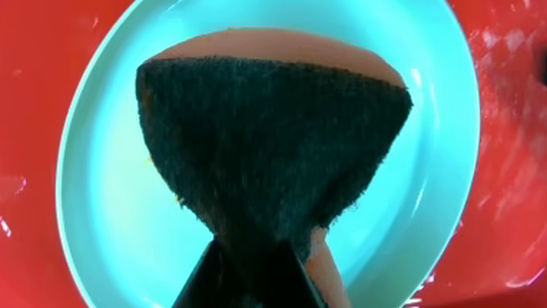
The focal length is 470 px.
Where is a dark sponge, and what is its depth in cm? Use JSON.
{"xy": [271, 132], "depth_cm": 7.8}
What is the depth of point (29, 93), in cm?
15.8
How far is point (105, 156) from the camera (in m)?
0.172
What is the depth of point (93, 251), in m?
0.174
